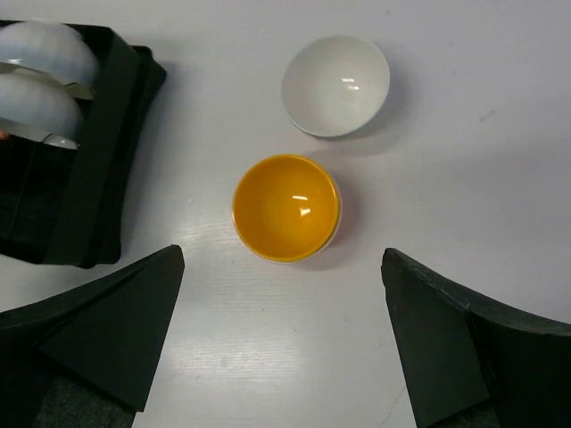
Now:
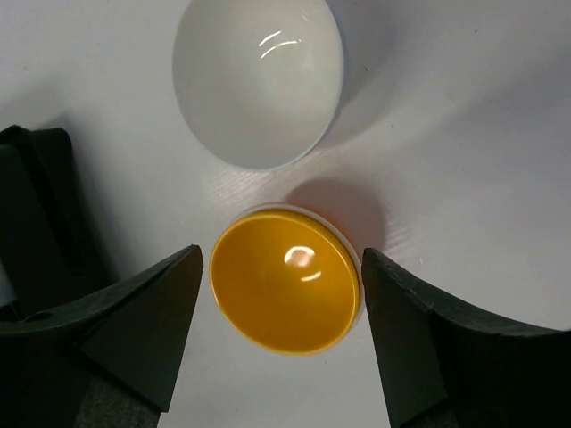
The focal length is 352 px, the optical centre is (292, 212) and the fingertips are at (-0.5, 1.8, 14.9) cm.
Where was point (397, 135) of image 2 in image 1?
[387, 166]
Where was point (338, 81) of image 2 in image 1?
[370, 116]
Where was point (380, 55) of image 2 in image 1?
[396, 119]
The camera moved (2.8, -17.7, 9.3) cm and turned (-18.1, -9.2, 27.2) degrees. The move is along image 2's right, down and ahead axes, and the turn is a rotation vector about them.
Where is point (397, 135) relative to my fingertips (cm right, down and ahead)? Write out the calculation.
Match in image 1: (387, 166)
Lens distortion: small
Without the rotation = (387, 166) rotated by (18.1, 9.2, -27.2) degrees = (398, -21)
Disparity in y = -21 − 135 = -156 px
Pixels from centre = -21 − 212 = -233 px
Depth = (focal length × move down − pixels from centre × move ahead) ÷ disparity = (352 × (-17.7) − (-233) × 9.3) ÷ (-156) = (-6230.4 − (-2166.9)) ÷ (-156) = -4063.5 ÷ (-156) = 26.0 cm
Right of the camera = (x − centre x) × depth ÷ focal length = (397 − 292) × 26.0 ÷ 352 = 7.8 cm
Down from the camera = (y − centre y) × depth ÷ focal length = (135 − 212) × 26.0 ÷ 352 = -5.7 cm
Offset = (right, down, depth) − fingertips = (7.8, -5.7, 26.0) − (-0.5, 1.8, 14.9) = (8.3, -7.5, 11.1) cm
Would closing now pinch that exact spot? no
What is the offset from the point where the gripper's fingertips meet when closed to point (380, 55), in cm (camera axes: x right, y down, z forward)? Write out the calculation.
Match in image 1: (396, 119)
Lens distortion: small
Without the rotation = (396, 119) rotated by (18.1, 9.2, -27.2) degrees = (385, -87)
Disparity in y = -87 − 55 = -142 px
Pixels from centre = -87 − 212 = -299 px
Depth = (focal length × move down − pixels from centre × move ahead) ÷ disparity = (352 × (-17.7) − (-299) × 9.3) ÷ (-142) = (-6230.4 − (-2780.7)) ÷ (-142) = -3449.7 ÷ (-142) = 24.3 cm
Right of the camera = (x − centre x) × depth ÷ focal length = (380 − 292) × 24.3 ÷ 352 = 6.1 cm
Down from the camera = (y − centre y) × depth ÷ focal length = (55 − 212) × 24.3 ÷ 352 = -10.8 cm
Offset = (right, down, depth) − fingertips = (6.1, -10.8, 24.3) − (-0.5, 1.8, 14.9) = (6.6, -12.6, 9.4) cm
Would closing now pinch that exact spot? no
